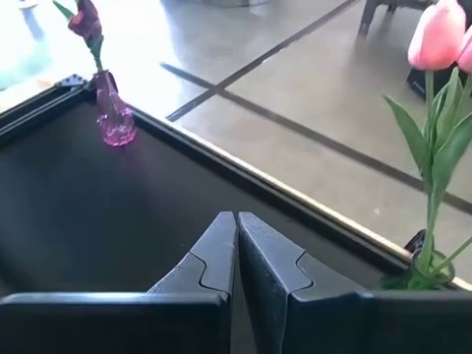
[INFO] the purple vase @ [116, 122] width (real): 4.9 centimetres
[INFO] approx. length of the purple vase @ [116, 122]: 13.9 centimetres
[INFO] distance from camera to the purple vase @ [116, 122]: 58.5 centimetres
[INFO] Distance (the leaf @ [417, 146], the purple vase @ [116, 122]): 47.6 centimetres
